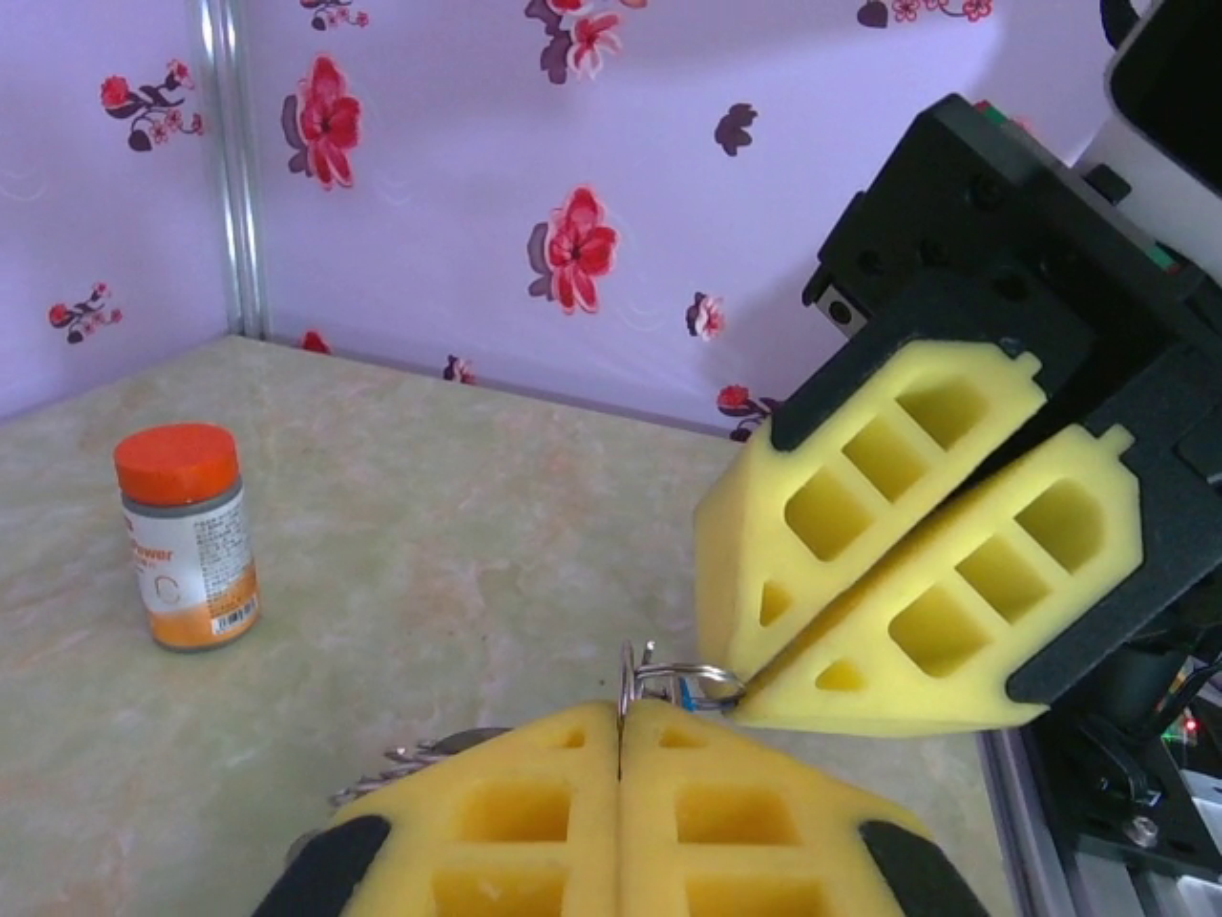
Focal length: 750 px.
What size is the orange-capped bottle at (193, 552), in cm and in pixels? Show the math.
Real span ≈ 11.5 cm
Opposite edges: (170, 424), (211, 646)
Span in pixels = sqrt((211 - 170)^2 + (646 - 424)^2) = 226 px
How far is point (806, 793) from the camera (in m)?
0.07
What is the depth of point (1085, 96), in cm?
56.6
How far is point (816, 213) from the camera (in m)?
0.65
